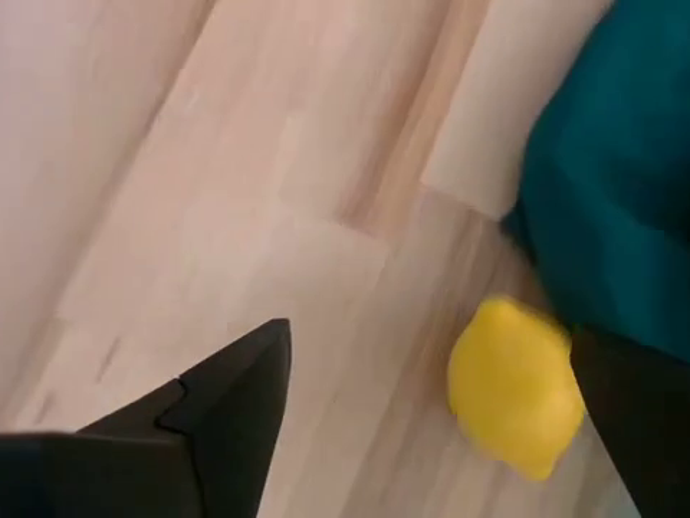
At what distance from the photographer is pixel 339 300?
0.17 meters

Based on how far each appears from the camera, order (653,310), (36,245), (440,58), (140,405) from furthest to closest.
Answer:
(440,58), (36,245), (653,310), (140,405)

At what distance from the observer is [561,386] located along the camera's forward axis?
135 millimetres

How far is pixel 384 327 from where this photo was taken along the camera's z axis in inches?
6.66

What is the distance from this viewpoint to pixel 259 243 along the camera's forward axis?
167 millimetres

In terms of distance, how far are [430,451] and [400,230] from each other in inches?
3.20

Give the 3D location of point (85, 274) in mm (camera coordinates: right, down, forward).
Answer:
(-85, 5, 160)

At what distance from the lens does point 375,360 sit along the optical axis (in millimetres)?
168

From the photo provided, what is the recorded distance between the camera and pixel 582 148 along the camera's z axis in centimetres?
15.7

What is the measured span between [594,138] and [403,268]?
82mm

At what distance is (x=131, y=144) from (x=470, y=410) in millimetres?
144

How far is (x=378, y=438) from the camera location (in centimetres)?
16.6

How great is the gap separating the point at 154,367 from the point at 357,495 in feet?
0.27

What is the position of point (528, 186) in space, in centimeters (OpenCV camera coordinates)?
(6.6, -2.6, 16.3)

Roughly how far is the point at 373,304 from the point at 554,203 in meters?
0.07

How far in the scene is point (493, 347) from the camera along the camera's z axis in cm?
13.9

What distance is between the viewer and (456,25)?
18.4 cm

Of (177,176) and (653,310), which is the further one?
(177,176)

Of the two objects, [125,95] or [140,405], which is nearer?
[140,405]

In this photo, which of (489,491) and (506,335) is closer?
(506,335)

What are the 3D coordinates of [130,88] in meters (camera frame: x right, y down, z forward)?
(-0.074, -0.059, 0.168)

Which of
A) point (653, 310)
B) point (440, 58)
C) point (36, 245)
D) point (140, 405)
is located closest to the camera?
point (140, 405)

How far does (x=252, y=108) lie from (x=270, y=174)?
25 millimetres
